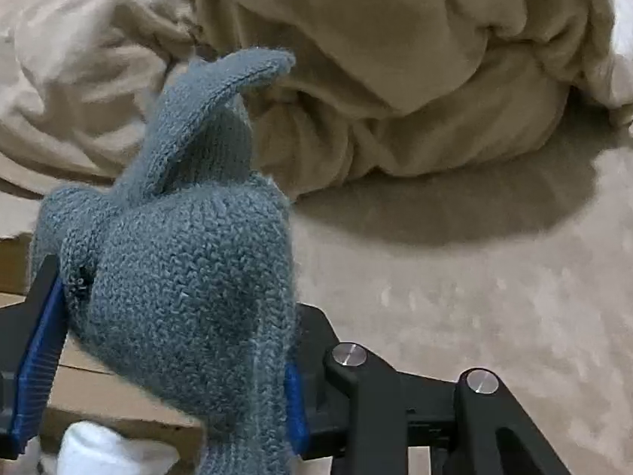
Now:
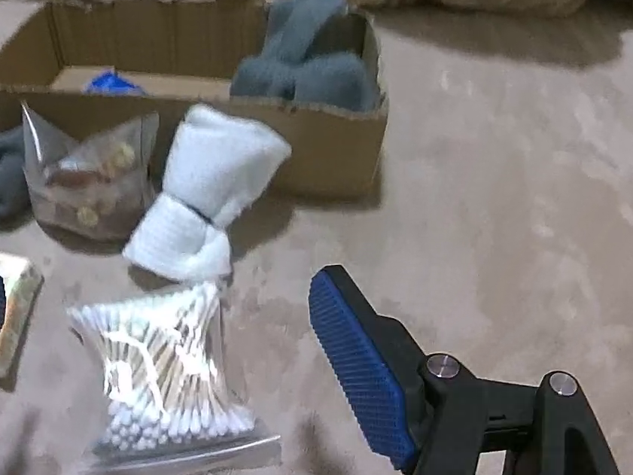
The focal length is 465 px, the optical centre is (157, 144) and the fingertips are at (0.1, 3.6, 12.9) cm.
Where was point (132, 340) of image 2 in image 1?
out of view
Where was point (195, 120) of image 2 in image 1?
[78, 435]
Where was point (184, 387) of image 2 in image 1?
out of view
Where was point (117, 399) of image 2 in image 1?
out of view
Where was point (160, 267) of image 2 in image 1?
out of view
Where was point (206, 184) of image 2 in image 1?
out of view
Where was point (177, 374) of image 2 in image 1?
out of view
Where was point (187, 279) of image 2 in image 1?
out of view
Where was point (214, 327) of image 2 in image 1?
out of view
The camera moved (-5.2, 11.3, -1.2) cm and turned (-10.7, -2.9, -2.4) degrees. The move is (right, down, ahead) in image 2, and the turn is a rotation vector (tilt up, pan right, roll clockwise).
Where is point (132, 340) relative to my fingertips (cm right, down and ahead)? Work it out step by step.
Match in image 1: out of view, so can't triangulate
Estimated depth ≈ 18.9 cm
Right of the camera ≈ -1.1 cm
Down from the camera ≈ 8.5 cm
Offset = (right, down, depth) - fingertips = (-1.1, 8.5, 18.9) - (0.1, 3.6, 12.9) = (-1.2, 4.9, 6.0) cm
Between the fingers? no
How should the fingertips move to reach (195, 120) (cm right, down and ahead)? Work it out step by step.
Match in image 1: (78, 435)
Lens distortion: too large to triangulate
Estimated depth ≈ 22.7 cm
Right of the camera = (x - centre x) × depth / focal length = (195 - 157) × 22.7 / 465 = 1.9 cm
Down from the camera = (y - centre y) × depth / focal length = (120 - 144) × 22.7 / 465 = -1.2 cm
Offset = (right, down, depth) - fingertips = (1.9, -1.2, 22.7) - (0.1, 3.6, 12.9) = (1.8, -4.8, 9.8) cm
Between the fingers? no
